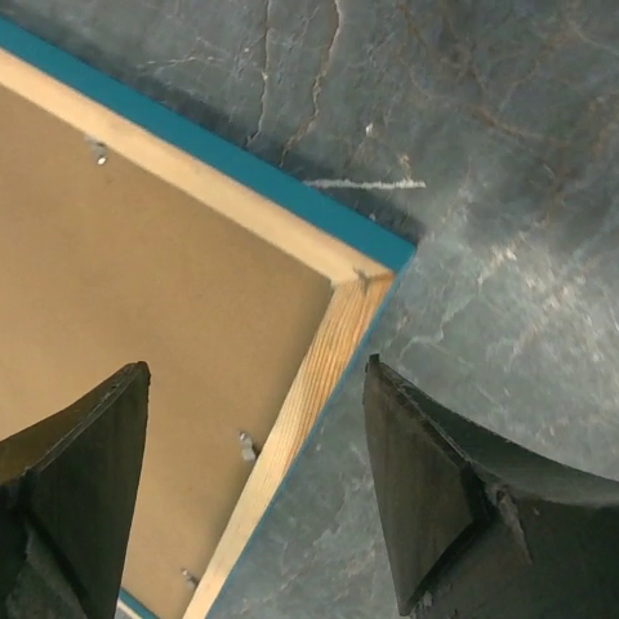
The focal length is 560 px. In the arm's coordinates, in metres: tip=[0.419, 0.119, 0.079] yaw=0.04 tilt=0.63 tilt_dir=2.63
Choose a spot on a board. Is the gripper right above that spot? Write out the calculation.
Board: at (68, 248)
Going straight down, the gripper lands at: (338, 290)
Gap right in the image ≈ -0.152 m
Gap up in the image ≈ -0.030 m (measured in the arm's xy plane; from this camera angle, the point appears above the landing spot)
Image right, in the arm's axes = (cos(yaw), sin(yaw)) = (cos(0.04), sin(0.04)) = (0.999, 0.040)
Image up, in the arm's axes = (-sin(yaw), cos(yaw)) = (-0.040, 0.999)
Move = gap right × image right + gap up × image up = -0.152 × (0.999, 0.040) + (-0.030) × (-0.040, 0.999) = (-0.151, -0.036) m
Goal = tip + move = (0.419, 0.119) + (-0.151, -0.036) = (0.268, 0.083) m
Distance to move = √((-0.151)² + (-0.036)²) = 0.155 m
Lined up (within 0.02 m)? 0.155 ≥ 0.02, so no
